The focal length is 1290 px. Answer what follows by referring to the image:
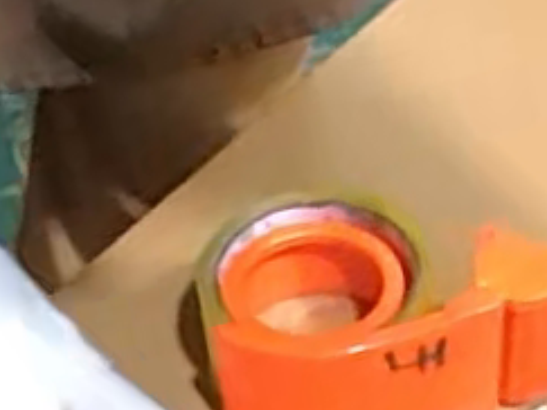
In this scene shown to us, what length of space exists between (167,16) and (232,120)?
74 mm

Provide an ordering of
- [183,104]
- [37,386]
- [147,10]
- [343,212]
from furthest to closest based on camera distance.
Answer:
[183,104] → [147,10] → [343,212] → [37,386]

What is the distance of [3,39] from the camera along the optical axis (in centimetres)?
64.4

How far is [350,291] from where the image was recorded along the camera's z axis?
55.3 centimetres

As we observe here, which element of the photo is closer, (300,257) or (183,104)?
(300,257)

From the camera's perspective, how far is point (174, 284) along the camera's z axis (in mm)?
603

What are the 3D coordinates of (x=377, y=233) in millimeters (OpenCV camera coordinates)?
(42, 12, 525)

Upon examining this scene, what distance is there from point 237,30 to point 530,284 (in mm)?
196

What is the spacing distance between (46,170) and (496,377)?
0.353m

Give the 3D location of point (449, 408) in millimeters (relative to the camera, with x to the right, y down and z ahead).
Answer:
(68, 78, 494)

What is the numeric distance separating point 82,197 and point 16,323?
0.258m

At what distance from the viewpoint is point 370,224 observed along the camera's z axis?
53.4cm

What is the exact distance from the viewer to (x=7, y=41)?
0.645 metres

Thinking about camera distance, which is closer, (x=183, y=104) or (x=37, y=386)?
(x=37, y=386)

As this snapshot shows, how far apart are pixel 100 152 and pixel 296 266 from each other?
0.695ft

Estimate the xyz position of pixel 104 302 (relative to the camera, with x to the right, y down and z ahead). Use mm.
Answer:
(-76, 44, 587)

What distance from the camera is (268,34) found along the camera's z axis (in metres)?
0.590

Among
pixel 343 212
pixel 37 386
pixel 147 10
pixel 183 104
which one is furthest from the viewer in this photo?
pixel 183 104

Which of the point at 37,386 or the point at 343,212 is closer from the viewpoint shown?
the point at 37,386

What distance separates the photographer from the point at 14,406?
48.2 centimetres

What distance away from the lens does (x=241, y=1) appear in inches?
23.20

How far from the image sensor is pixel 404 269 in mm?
511

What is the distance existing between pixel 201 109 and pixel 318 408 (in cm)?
22.0
